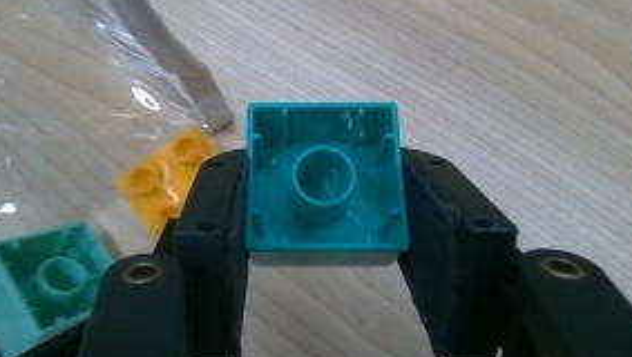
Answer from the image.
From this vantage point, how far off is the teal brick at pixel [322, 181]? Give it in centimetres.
Roughly 10.2 cm.
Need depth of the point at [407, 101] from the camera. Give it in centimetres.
Roughly 18.1 cm.
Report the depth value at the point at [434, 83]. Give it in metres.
Roughly 0.184 m.
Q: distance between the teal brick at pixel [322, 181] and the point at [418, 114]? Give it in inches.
Roughly 3.5 in.
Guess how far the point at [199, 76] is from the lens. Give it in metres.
Roughly 0.146 m.
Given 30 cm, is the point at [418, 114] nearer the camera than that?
Yes.
